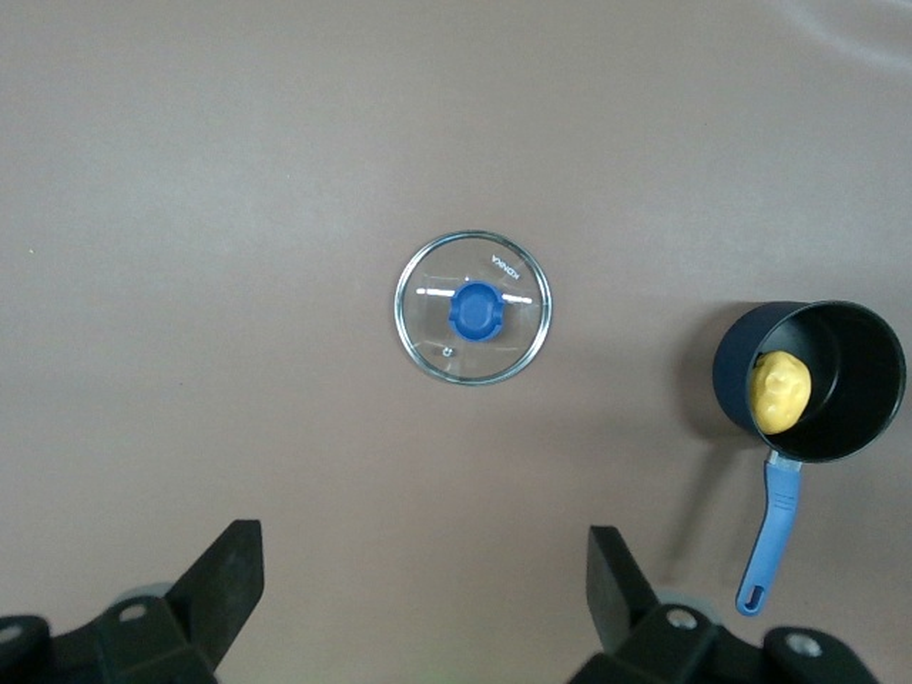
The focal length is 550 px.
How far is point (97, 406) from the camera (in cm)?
61.5
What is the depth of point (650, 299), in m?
0.627
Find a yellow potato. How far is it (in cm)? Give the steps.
Pixel: (780, 378)
Edges: (780, 351), (780, 432)
Size in pixels = 432 - 351 = 81 px
Real size ≈ 8.7 cm
Depth = focal length × real size / size in pixels = 550 × 8.7 / 81 = 59.1 cm
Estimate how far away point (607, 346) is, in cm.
63.2
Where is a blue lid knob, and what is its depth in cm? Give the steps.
Pixel: (476, 305)
Edges: (474, 341), (478, 281)
Size in pixels = √((478 - 474)² + (341 - 281)²) = 60 px
Real size ≈ 6.1 cm
Depth = focal length × real size / size in pixels = 550 × 6.1 / 60 = 55.9 cm
